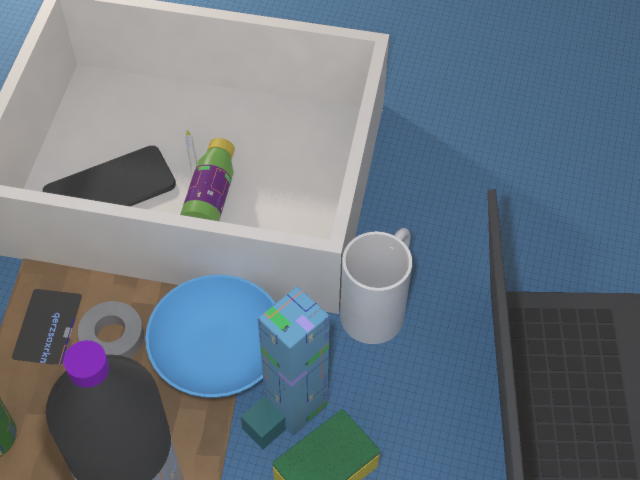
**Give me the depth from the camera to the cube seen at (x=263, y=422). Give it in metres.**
Approx. 1.03m.

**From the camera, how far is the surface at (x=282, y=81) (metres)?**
Approx. 1.28m.

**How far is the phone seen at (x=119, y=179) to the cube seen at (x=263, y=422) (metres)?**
Approx. 0.36m.

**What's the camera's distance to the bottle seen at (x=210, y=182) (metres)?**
Approx. 1.17m.

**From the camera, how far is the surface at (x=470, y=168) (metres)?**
Approx. 1.25m.

